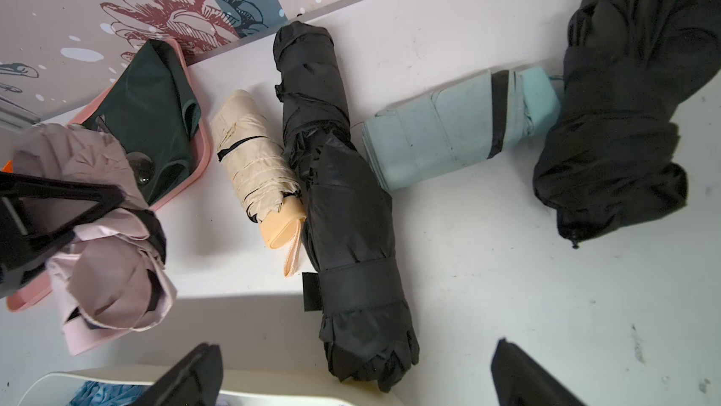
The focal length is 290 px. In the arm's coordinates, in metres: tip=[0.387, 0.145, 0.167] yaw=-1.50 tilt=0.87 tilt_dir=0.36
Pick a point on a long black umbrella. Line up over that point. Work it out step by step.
Long black umbrella: at (367, 336)
Where the gripper would land: (409, 332)
Gap right in the image ≈ -0.026 m
Gap up in the image ≈ -0.002 m
Image right, in the arm's axes = (cos(yaw), sin(yaw)) = (cos(-1.50), sin(-1.50)) = (0.071, -0.997)
Image up, in the arm's axes = (-sin(yaw), cos(yaw)) = (0.997, 0.071)
Move = gap right × image right + gap up × image up = -0.026 × (0.071, -0.997) + (-0.002) × (0.997, 0.071) = (-0.004, 0.026) m
New position = tip + move = (0.387, 0.145) + (-0.004, 0.026) = (0.383, 0.171) m
Distance to move = √((-0.004)² + 0.026²) = 0.026 m
Lined up already (within 0.02 m)? 0.026 ≥ 0.02, so no
